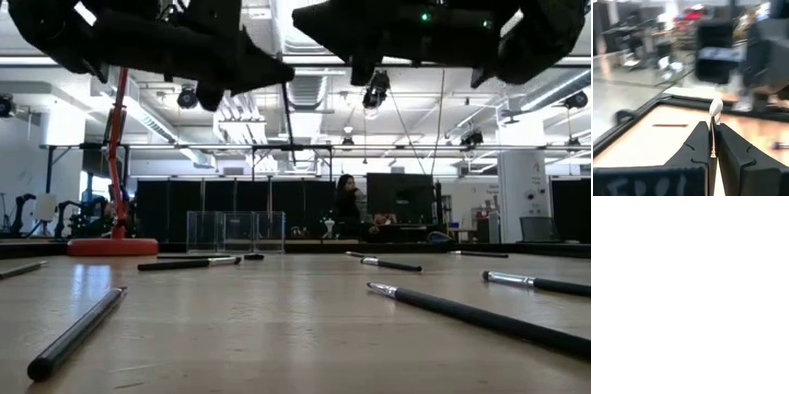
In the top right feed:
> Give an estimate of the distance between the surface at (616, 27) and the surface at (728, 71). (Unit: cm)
Straight line: 458.9 centimetres.
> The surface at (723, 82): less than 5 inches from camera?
No
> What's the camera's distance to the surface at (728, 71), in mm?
177 millimetres, roughly.
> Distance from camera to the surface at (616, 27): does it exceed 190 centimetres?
Yes
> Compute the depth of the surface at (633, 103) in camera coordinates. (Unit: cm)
About 265.3 centimetres.
